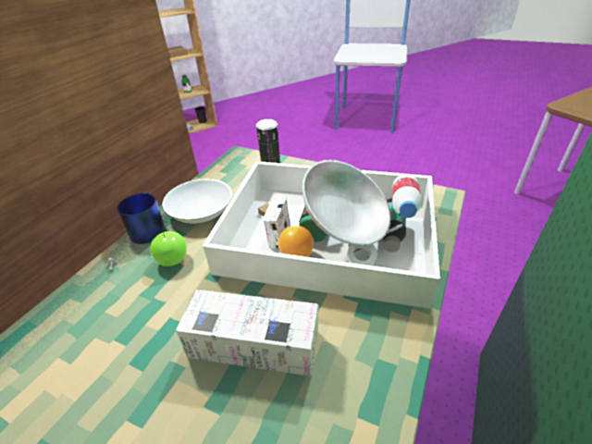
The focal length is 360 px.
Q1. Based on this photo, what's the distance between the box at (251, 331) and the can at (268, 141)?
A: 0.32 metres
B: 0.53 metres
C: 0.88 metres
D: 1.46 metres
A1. B

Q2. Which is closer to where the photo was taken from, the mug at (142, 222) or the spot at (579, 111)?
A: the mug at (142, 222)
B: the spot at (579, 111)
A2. A

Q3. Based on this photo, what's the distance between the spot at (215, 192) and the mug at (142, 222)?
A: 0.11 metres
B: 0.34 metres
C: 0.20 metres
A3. C

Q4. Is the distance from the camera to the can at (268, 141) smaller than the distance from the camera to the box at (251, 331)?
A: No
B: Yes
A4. A

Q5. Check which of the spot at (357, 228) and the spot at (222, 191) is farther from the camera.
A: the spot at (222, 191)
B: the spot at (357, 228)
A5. A

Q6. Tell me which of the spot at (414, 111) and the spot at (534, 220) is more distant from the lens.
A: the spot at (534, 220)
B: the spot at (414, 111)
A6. B

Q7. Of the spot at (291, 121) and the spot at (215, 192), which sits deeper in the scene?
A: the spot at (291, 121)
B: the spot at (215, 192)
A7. A

